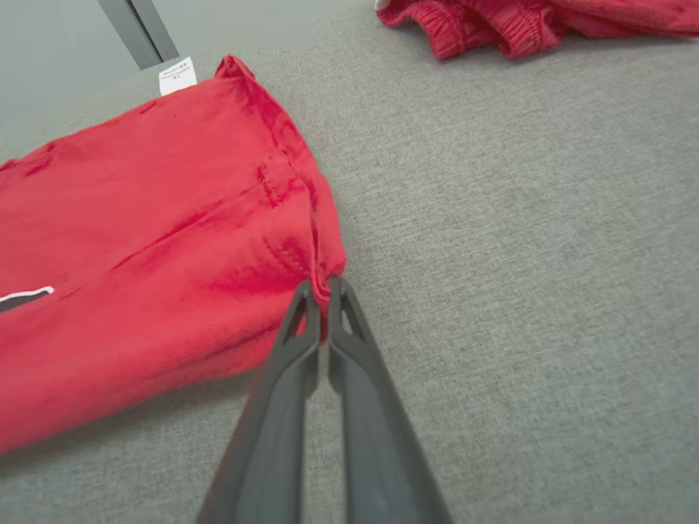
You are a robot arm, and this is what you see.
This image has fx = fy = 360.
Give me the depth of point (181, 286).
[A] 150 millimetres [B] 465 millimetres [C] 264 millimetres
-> A
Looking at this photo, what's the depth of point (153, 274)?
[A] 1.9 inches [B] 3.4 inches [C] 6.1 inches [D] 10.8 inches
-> C
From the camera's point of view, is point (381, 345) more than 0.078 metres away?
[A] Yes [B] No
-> A
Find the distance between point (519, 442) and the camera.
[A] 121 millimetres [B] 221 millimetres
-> A
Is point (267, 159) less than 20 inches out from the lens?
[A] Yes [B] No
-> A
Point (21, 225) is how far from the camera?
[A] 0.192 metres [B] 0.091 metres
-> A
